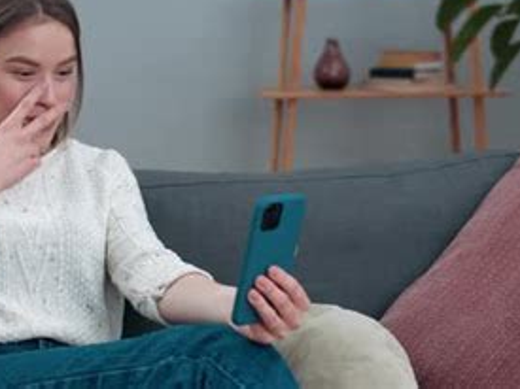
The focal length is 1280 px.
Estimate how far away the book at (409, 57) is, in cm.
394.9
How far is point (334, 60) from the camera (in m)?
3.934
